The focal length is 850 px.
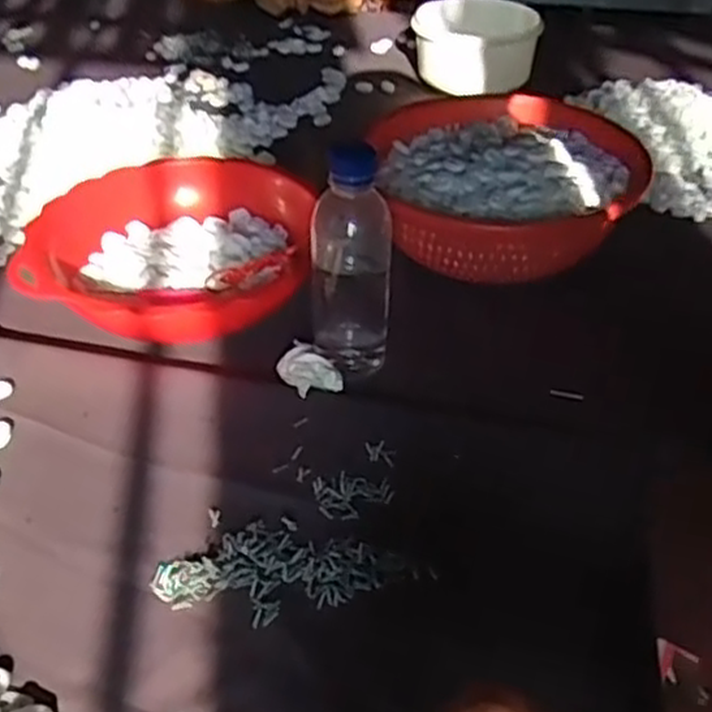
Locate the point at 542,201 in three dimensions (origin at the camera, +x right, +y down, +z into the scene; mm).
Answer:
(152, -125, 696)

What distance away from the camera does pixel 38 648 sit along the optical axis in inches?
18.16

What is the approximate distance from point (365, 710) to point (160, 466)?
0.746ft

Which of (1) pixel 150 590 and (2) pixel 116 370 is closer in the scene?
(1) pixel 150 590

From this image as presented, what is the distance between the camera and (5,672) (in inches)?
17.59

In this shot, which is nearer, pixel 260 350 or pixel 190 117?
pixel 260 350

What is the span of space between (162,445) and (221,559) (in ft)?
0.379

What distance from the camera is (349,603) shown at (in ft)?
1.580

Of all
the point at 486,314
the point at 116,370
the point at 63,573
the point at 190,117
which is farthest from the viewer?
the point at 190,117

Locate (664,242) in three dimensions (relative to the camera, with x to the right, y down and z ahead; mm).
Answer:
(301, -109, 828)

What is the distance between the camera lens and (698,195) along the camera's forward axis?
86.9 centimetres

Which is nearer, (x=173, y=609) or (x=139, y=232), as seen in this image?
(x=173, y=609)

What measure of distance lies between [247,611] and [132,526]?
104 millimetres

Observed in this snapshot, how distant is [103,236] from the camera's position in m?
0.780

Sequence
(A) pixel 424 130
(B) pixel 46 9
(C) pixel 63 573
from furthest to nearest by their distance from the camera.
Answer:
(B) pixel 46 9 > (A) pixel 424 130 > (C) pixel 63 573

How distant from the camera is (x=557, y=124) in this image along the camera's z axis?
813mm

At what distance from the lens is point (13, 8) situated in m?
1.362

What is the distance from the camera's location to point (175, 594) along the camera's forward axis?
0.487 meters

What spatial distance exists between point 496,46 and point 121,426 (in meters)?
0.719

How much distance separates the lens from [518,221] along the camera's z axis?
2.222ft

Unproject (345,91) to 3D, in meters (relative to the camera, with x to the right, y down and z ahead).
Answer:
(-0.012, -0.336, 1.121)

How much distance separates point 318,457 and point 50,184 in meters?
0.482

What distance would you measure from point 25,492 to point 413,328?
31.5cm
